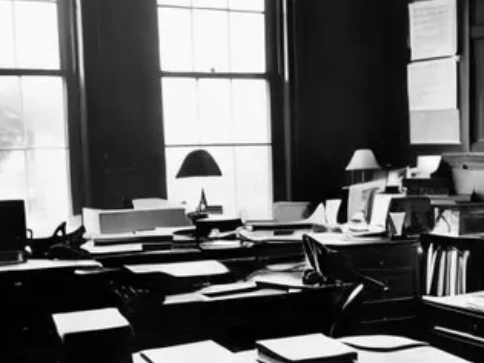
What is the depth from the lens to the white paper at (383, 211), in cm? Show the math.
Edge pixels: (383, 193), (383, 229)
Physical span parallel to the image plane ≈ 21.7 cm
Apparent span = 229 − 193 = 36 px
Focal length ≈ 940 px
Distance = focal length × physical span / apparent span = 940 × 21.7 / 36 = 566.6 cm
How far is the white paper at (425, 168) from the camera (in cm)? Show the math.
Edge pixels: (408, 167), (438, 167)
Physical span parallel to the image plane ≈ 20.3 cm
Apparent span = 438 − 408 = 30 px
Distance = focal length × physical span / apparent span = 940 × 20.3 / 30 = 636.1 cm
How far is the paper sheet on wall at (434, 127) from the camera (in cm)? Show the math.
Edge pixels: (408, 127), (460, 127)
Physical span parallel to the image plane ≈ 34.2 cm
Apparent span = 460 − 408 = 52 px
Distance = focal length × physical span / apparent span = 940 × 34.2 / 52 = 618.2 cm
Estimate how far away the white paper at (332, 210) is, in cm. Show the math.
Edge pixels: (335, 198), (330, 226)
Physical span parallel to the image plane ≈ 17.7 cm
Apparent span = √((335 − 330)² + (226 − 198)²) = 28 px
Distance = focal length × physical span / apparent span = 940 × 17.7 / 28 = 594.2 cm
